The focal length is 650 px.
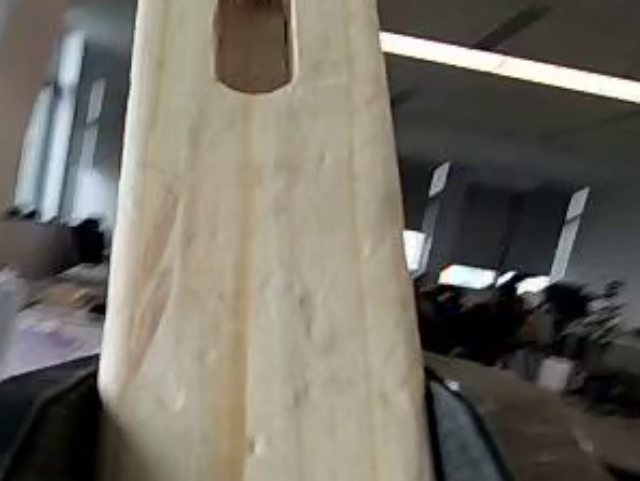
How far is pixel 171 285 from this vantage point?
0.081m

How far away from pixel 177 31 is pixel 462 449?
7.4cm

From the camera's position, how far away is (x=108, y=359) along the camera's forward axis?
3.01 inches

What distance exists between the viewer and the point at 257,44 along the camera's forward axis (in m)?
0.107

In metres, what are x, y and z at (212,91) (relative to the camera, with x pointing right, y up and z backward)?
(-0.016, 0.021, -0.098)

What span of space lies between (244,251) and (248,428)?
0.024 m

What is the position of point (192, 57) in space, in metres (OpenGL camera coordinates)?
(-0.019, 0.027, -0.101)

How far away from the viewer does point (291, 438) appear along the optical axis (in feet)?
0.236

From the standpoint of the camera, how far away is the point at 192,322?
7.9 cm

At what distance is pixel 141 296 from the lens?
8.0 centimetres

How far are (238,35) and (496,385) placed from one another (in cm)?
6.7

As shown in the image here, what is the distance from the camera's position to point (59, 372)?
7.5 centimetres

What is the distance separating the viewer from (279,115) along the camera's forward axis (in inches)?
3.83

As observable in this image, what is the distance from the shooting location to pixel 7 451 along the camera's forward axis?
0.057 metres

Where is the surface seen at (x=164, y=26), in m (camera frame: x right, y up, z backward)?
(-0.024, 0.032, -0.103)
